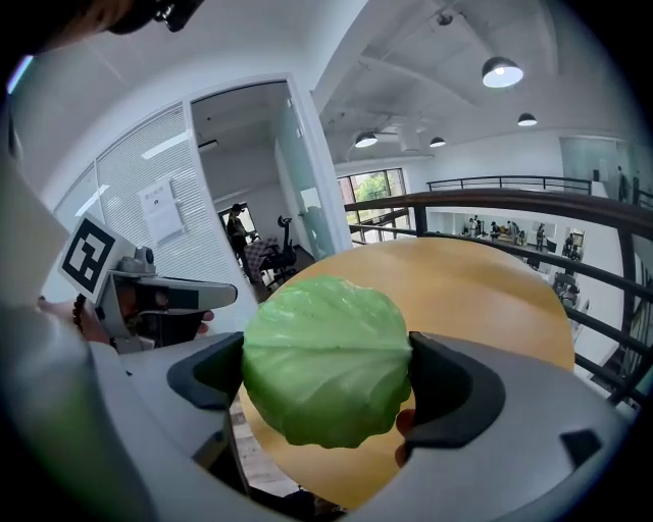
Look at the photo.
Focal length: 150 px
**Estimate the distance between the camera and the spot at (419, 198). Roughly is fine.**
The spot at (419, 198) sits about 0.73 m away.

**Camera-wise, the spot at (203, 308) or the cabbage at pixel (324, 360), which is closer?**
The closer one is the cabbage at pixel (324, 360).

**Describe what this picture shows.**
A gripper holds a green cabbage above a round wooden-colored table beside a railing, with an open doorway and a lower indoor area in the background.

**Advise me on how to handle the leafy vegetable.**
Grip it gently around its sides to avoid bruising the leaves.

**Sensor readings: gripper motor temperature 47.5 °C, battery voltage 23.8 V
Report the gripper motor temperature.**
The gripper motor temperature is 47.5 °C.

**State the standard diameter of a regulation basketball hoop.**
18 inches (about 46 cm).

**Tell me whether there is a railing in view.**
Yes, there is.

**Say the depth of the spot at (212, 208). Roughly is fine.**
Somewhere near 1.02 m.

